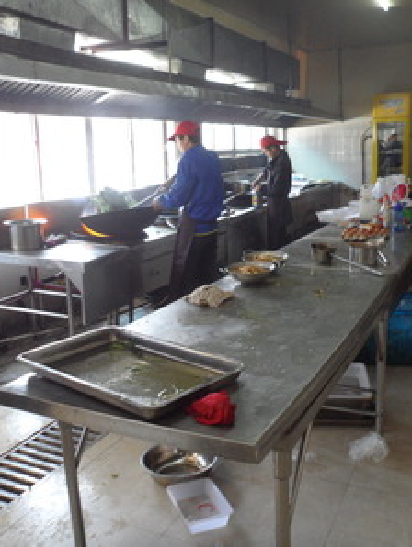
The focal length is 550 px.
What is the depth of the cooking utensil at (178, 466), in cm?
261.8
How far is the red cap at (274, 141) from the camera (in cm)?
603.3
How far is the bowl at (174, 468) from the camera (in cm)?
261.8
